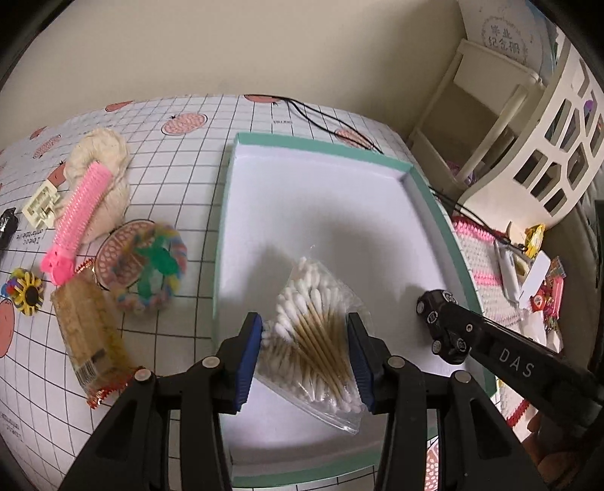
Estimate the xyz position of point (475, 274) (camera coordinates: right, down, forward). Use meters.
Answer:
(0.242, 0.021, 0.256)

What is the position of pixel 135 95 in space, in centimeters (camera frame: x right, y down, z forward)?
(-33.9, -33.5, 29.0)

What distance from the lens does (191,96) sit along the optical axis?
30.4 centimetres

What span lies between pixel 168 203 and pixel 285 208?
112 millimetres

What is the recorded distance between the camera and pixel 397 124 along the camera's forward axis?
0.448m

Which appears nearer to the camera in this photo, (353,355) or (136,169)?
(353,355)

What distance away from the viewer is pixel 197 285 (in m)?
0.158

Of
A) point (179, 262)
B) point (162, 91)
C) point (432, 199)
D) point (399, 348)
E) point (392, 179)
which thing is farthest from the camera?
point (162, 91)

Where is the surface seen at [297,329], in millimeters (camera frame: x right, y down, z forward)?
(-2, 35, 113)

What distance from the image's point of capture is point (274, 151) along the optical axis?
0.239 m

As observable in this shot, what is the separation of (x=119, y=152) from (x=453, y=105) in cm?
62.7

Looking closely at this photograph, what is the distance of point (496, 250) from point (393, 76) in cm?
40.0

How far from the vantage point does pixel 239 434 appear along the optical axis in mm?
113

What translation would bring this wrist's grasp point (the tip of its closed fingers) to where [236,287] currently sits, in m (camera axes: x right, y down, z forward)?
(-0.047, -0.015, 0.032)

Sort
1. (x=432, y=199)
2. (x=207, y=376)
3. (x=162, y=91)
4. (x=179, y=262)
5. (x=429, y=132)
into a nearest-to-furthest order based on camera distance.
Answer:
(x=207, y=376), (x=179, y=262), (x=432, y=199), (x=162, y=91), (x=429, y=132)

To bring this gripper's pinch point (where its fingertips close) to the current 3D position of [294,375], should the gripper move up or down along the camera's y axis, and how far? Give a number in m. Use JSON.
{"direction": "down", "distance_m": 0.023}

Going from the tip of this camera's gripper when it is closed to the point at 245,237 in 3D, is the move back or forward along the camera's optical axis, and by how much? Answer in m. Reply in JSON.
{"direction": "forward", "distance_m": 0.054}

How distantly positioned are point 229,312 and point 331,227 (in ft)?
0.388

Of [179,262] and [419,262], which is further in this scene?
[419,262]

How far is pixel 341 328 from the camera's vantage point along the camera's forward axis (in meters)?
0.115

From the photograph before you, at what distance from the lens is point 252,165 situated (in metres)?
0.231

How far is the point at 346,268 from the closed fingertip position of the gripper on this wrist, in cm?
7.9

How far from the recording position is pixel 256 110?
310mm

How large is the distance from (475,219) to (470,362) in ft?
0.712

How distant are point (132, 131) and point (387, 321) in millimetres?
402

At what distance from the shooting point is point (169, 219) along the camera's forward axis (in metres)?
0.180

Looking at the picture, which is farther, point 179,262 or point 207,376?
point 179,262
